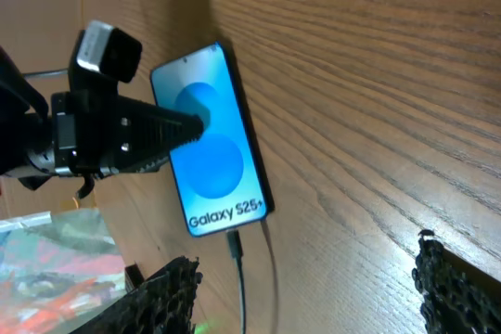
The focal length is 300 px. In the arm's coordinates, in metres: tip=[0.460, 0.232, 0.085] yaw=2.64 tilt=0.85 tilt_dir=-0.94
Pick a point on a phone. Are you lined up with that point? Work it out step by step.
Phone: pixel (224, 189)
Spot straight below the gripper: (419, 219)
Gap right in the image: about -0.162 m
Gap up in the image: about -0.004 m
Image right, in the arm's axes = (cos(yaw), sin(yaw)) = (cos(2.64), sin(2.64)) = (-0.877, 0.481)
Image up, in the arm's axes = (-sin(yaw), cos(yaw)) = (-0.481, -0.877)
Move = gap right * image right + gap up * image up = -0.162 * (-0.877, 0.481) + (-0.004) * (-0.481, -0.877) = (0.144, -0.074) m
New position = tip + move = (0.460, 0.232) + (0.144, -0.074) = (0.604, 0.158) m
Distance to move = sqrt(0.144^2 + (-0.074)^2) = 0.162 m
Lined up (within 0.02 m)? 0.162 >= 0.02, so no
